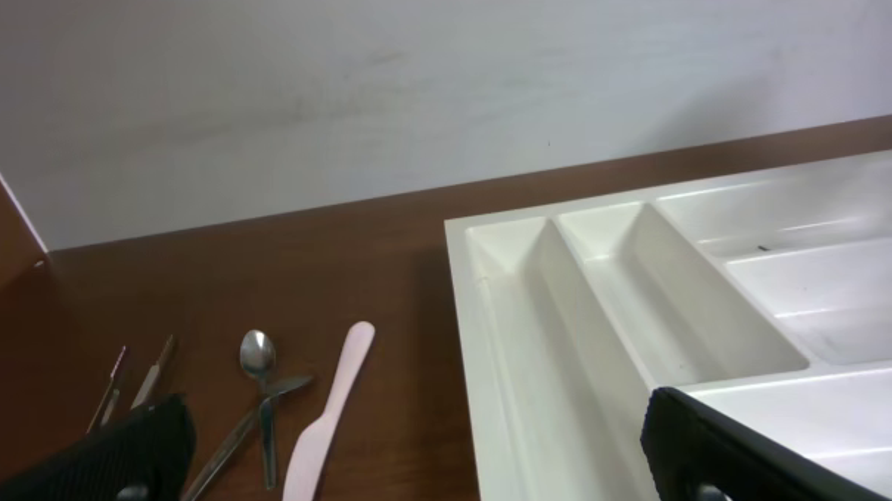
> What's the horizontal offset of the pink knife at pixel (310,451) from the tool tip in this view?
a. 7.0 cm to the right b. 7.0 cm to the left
b
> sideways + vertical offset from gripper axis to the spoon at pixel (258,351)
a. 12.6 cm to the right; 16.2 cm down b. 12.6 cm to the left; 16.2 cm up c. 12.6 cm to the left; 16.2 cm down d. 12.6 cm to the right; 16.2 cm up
c
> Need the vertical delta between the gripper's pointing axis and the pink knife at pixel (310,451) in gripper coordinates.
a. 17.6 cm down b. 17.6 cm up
a
